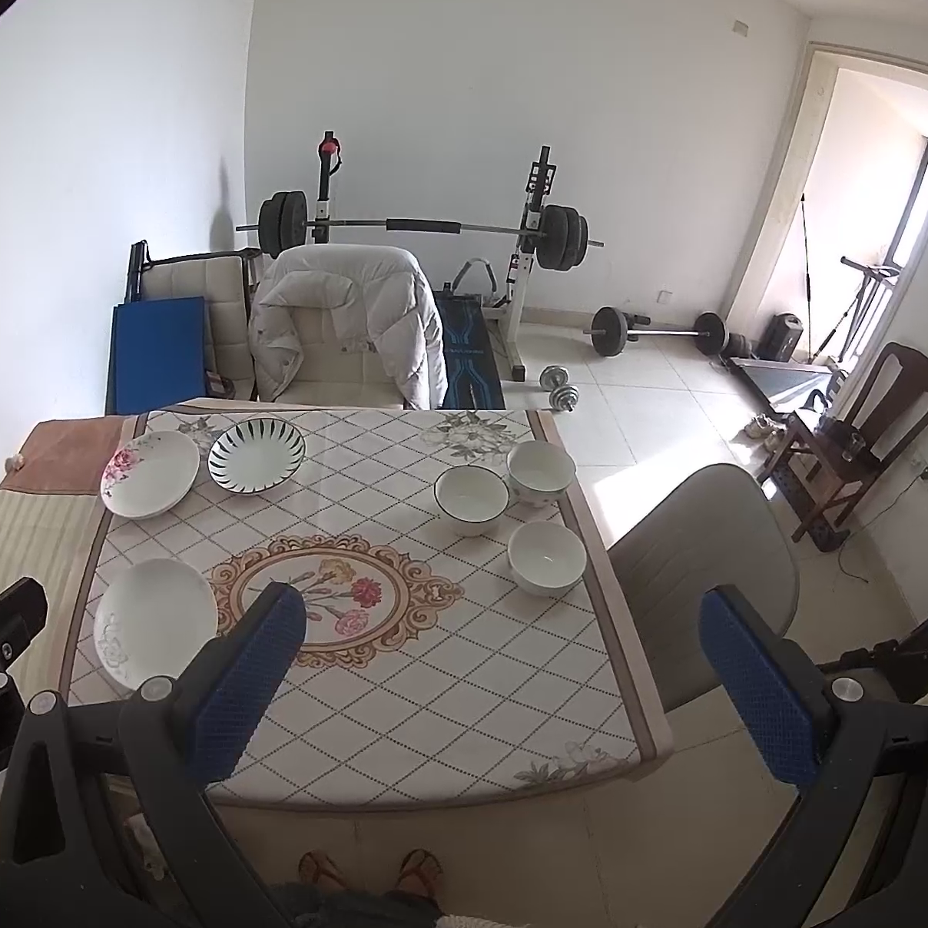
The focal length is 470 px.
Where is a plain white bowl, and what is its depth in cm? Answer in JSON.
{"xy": [545, 551], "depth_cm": 72.0}
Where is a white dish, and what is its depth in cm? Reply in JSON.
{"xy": [157, 614], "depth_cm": 51.6}
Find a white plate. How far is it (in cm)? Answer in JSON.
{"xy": [148, 475], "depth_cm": 68.4}
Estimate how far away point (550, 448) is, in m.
0.82
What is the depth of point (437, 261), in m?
2.37
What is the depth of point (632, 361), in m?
2.71
